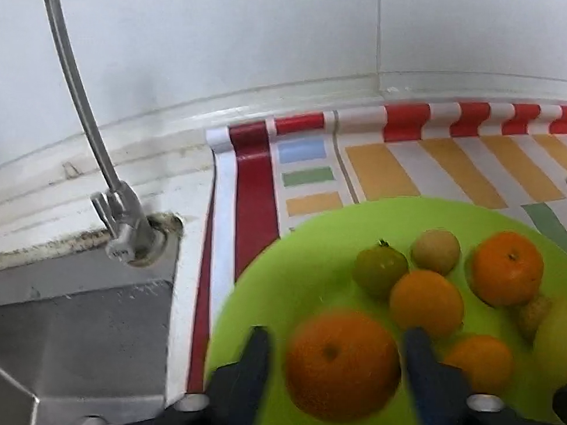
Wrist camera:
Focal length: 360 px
**With fake shallow focus locked on the nearest part of the scene, which of the small green fruit at (382, 265) or the mandarin at (343, 360) would look crisper?**
the mandarin

**If objects were handed over in order from the top of the image to the bottom, which of the small green fruit at (382, 265) or the mandarin at (343, 360) would be handed over last?**
the mandarin

**With columns numbered from the left edge, is the column shift that would bring the small green fruit at (382, 265) to the centre positive or negative?**
negative

**Would you need to subtract from the small green fruit at (382, 265)'s x-coordinate to reach the centre's x?**
yes

